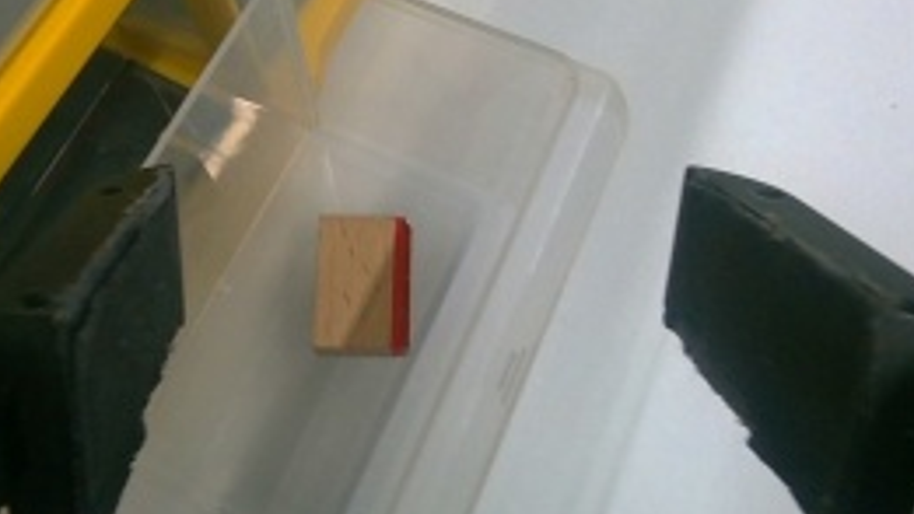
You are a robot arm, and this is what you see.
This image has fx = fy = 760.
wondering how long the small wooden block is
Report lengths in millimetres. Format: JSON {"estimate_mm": 35}
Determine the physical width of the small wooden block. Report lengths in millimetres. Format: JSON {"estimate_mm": 24}
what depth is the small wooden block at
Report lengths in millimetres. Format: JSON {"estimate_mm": 197}
